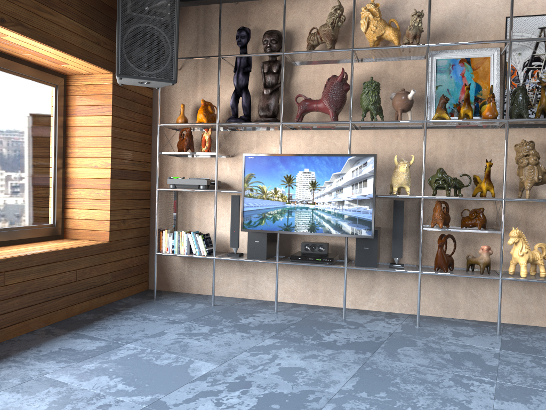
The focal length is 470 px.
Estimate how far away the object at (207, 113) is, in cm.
421.4
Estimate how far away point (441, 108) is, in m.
3.62
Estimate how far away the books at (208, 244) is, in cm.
420.8
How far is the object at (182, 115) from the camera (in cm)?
428.0
